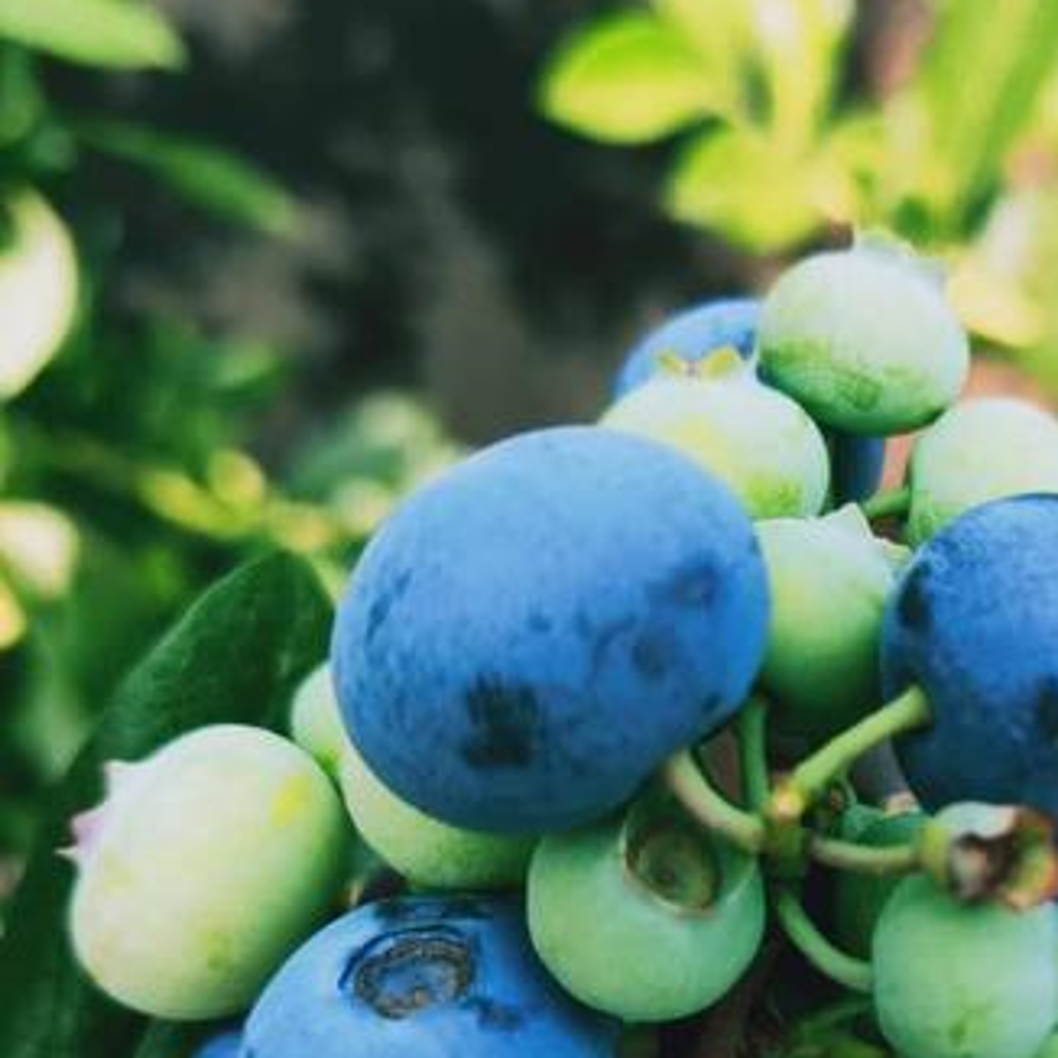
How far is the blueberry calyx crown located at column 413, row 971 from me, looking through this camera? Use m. Approximately 0.107 meters.
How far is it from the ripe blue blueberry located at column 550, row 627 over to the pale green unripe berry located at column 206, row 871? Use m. It's about 0.023 meters.
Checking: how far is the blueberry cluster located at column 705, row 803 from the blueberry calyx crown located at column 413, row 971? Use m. Looks like 0.014 meters.
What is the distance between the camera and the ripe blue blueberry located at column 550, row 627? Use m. I'd estimate 0.099 meters.
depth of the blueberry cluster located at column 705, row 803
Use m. Maybe 0.102 meters.
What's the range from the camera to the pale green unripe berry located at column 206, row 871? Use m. Depth: 0.114 meters.
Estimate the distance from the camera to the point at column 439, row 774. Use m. I'd estimate 0.101 meters.
